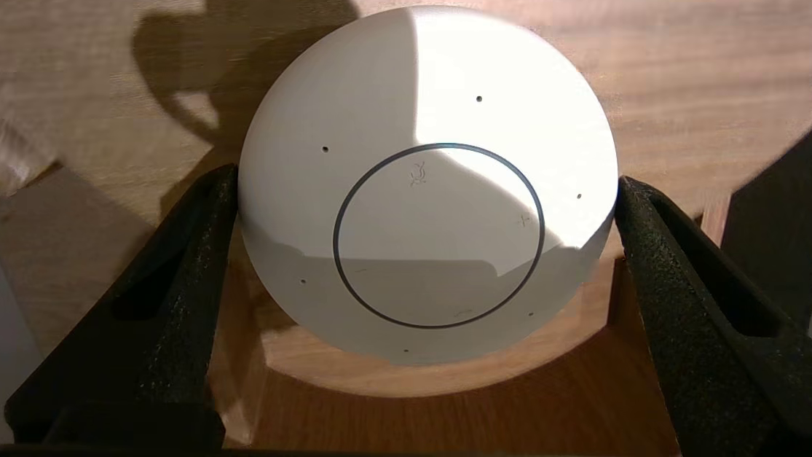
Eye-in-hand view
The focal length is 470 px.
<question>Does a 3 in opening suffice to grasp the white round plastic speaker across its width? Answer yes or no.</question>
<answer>no</answer>
